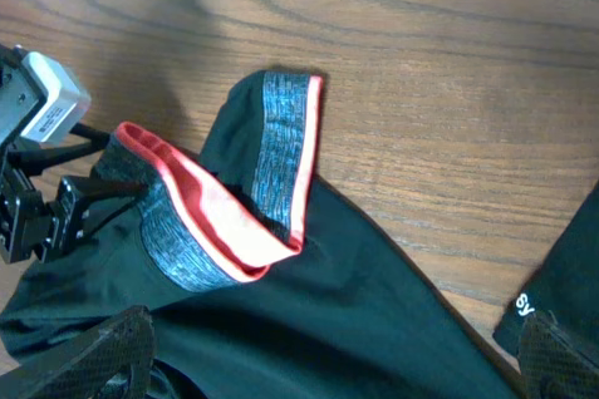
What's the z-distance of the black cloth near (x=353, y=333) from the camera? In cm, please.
approximately 30.7 centimeters
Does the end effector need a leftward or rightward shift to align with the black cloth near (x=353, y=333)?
right
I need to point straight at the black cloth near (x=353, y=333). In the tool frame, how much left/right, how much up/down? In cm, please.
right: 1.2 centimeters / down: 15.2 centimeters
